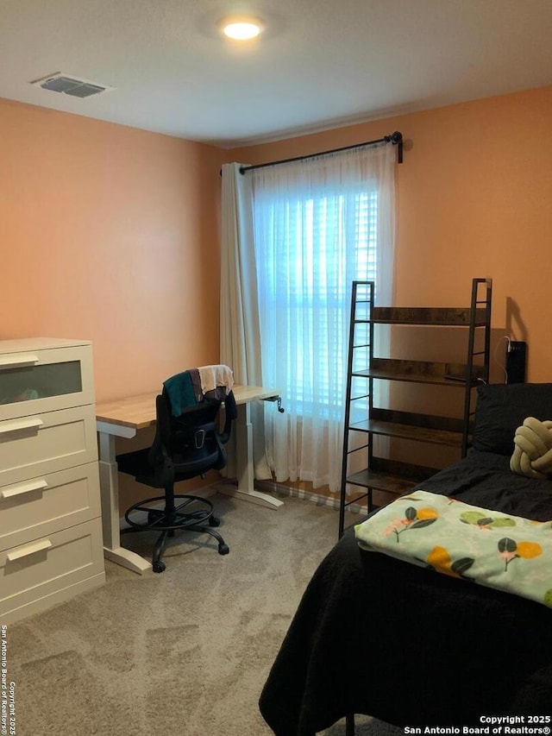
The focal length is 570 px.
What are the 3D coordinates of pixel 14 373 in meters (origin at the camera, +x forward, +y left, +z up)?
(2.49, 1.14, -0.02)

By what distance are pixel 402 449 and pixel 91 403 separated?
5.96 ft

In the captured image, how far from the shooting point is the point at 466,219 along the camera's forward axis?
3109 millimetres

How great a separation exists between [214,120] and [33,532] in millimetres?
2422

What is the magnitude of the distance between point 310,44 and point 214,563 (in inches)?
98.1

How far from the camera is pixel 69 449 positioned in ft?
8.91

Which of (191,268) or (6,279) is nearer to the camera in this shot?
(6,279)

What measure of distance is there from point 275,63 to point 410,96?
0.84 m

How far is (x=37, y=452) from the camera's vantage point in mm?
2590

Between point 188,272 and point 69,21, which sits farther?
point 188,272

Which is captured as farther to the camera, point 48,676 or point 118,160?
point 118,160

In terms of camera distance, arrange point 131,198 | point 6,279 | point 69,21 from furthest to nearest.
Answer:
point 131,198
point 6,279
point 69,21

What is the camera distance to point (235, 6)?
1940 millimetres

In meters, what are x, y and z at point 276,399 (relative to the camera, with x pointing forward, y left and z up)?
(3.80, 0.00, -0.21)

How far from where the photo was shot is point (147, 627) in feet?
8.12

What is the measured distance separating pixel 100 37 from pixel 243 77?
688 millimetres

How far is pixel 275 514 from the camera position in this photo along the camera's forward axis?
3686 mm

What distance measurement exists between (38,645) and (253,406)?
2.09 meters

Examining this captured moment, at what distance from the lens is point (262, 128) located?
3.55m

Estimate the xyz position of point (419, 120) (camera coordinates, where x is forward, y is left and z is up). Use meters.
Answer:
(3.20, -0.80, 1.38)

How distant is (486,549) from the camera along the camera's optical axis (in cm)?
146

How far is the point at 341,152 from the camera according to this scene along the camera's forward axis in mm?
3453

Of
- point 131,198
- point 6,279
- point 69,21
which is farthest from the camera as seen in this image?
point 131,198
